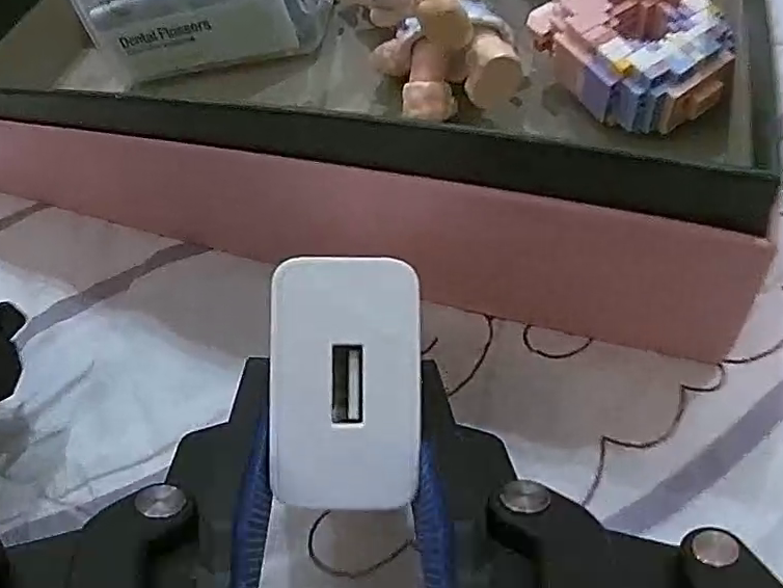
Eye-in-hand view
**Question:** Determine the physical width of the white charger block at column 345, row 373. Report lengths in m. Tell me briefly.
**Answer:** 0.023 metres, roughly.

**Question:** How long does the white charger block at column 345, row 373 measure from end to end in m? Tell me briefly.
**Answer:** Somewhere around 0.039 metres.

